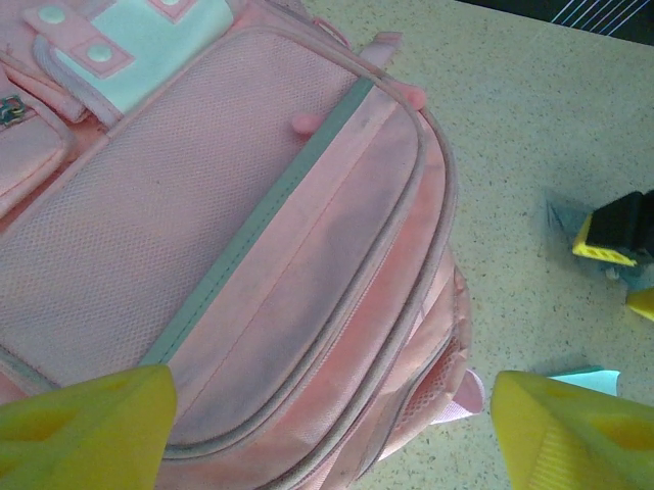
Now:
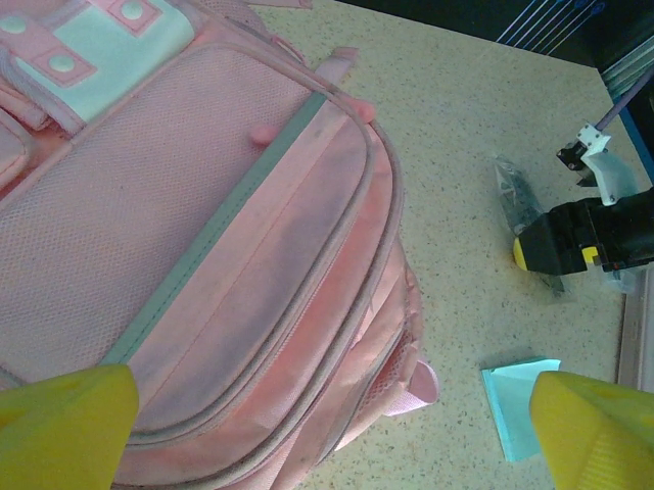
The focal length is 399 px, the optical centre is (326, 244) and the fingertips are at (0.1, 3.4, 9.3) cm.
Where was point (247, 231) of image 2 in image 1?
[289, 229]
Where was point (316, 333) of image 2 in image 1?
[361, 341]
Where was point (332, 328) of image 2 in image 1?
[380, 336]
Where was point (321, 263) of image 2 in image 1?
[369, 265]
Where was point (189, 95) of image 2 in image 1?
[228, 83]
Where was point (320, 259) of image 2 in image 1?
[368, 261]
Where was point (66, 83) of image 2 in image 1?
[104, 73]
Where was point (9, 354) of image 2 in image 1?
[45, 357]
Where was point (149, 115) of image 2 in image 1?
[187, 105]
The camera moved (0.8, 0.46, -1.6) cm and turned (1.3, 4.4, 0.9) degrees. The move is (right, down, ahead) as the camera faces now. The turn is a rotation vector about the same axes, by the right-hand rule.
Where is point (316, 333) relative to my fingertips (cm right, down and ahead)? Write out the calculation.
In image 1: (361, 341)
Lens distortion: small
With the camera's turn undone = (361, 341) rotated by (-1.3, -4.4, -0.9) degrees = (332, 350)
Shift in y = 350 − 333 = 17 px
Pixels from centre = 350 − 244 = 106 px
Depth = (focal length × move down − pixels from centre × move ahead) ÷ shift = (399 × 0.46 − 106 × (-1.6)) ÷ 17 = (183.54 − (-169.6)) ÷ 17 = 353.14 ÷ 17 = 20.8 cm
Right of the camera = (x − centre x) × depth ÷ focal length = (316 − 326) × 20.8 ÷ 399 = -0.5 cm
Down from the camera = (y − centre y) × depth ÷ focal length = (333 − 244) × 20.8 ÷ 399 = 4.6 cm
From the fingertips = (right, down, depth) − fingertips = (-0.5, 4.6, 20.8) − (0.1, 3.4, 9.3) = (-0.6, 1.2, 11.5) cm
Is that point where the fingertips would close? no
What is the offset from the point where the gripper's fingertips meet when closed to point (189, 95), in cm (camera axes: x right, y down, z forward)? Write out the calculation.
In image 1: (228, 83)
Lens distortion: small
With the camera's turn undone = (228, 83) rotated by (-1.3, -4.4, -0.9) degrees = (193, 92)
Shift in x = 193 − 189 = 4 px, too small to triangulate
Depth by eye ≈ 23.2 cm
Right of the camera = (x − centre x) × depth ÷ focal length = (189 − 326) × 23.2 ÷ 399 = -8.0 cm
Down from the camera = (y − centre y) × depth ÷ focal length = (95 − 244) × 23.2 ÷ 399 = -8.7 cm
From the fingertips = (right, down, depth) − fingertips = (-8.0, -8.7, 23.2) − (0.1, 3.4, 9.3) = (-8.1, -12.1, 13.9) cm
Is that point where the fingertips would close? no
